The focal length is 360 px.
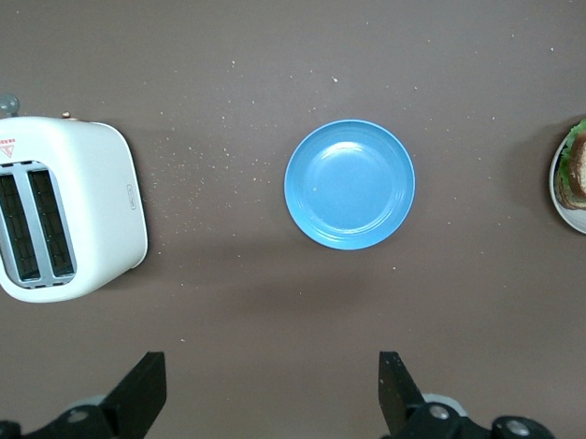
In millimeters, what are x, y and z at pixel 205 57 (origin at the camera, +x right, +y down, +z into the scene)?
(-132, -243, 543)

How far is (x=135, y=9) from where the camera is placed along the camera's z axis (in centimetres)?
53.3

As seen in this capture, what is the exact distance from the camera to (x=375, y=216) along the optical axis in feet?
1.868

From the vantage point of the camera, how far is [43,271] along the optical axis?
0.434m

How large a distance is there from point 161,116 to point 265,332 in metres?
0.391

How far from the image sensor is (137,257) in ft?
1.821

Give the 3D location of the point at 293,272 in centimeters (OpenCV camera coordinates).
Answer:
(0.2, 8.7, 59.9)

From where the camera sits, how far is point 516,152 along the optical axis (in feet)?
1.840

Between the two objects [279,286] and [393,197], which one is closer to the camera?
[393,197]

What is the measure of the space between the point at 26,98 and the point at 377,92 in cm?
53.6

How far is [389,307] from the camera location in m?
0.608

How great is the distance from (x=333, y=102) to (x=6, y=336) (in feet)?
2.228

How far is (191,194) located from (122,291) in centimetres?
20.6

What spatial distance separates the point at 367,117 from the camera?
555mm

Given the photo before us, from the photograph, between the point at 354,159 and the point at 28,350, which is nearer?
the point at 354,159

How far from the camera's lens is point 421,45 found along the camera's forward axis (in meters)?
0.536
